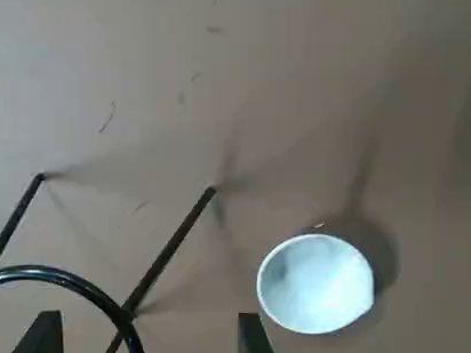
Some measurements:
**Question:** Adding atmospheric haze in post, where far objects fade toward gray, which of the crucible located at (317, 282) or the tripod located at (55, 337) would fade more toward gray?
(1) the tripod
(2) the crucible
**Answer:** 2

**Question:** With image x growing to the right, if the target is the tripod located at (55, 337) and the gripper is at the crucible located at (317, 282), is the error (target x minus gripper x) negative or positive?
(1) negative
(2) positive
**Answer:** 1

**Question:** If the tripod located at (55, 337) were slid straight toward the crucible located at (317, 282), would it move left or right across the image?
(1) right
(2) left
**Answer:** 1

